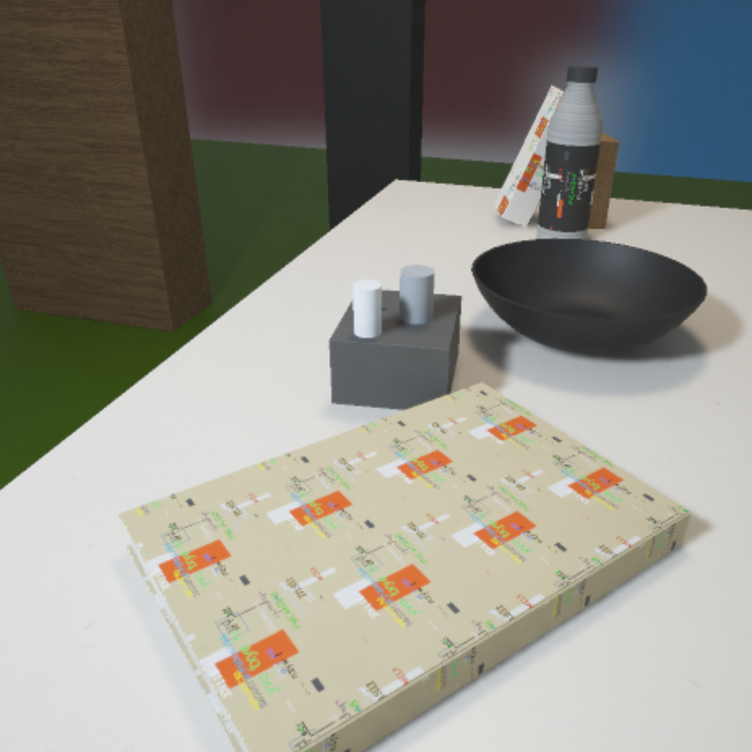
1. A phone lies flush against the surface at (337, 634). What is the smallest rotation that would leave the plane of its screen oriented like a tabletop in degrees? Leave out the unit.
0
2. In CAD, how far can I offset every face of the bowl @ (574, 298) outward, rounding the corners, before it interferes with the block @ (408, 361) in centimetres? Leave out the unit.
1.9
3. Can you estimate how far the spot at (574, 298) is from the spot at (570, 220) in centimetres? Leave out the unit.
17.1
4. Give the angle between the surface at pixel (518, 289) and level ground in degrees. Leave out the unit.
41
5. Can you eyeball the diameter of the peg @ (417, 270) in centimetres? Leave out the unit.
2.3
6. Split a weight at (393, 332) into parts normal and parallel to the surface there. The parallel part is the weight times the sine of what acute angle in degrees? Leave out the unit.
0
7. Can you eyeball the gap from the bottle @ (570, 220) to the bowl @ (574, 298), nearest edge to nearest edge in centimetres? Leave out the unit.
13.2
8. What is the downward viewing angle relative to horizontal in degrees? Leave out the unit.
29
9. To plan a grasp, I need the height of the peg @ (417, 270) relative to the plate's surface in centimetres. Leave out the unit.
3.3
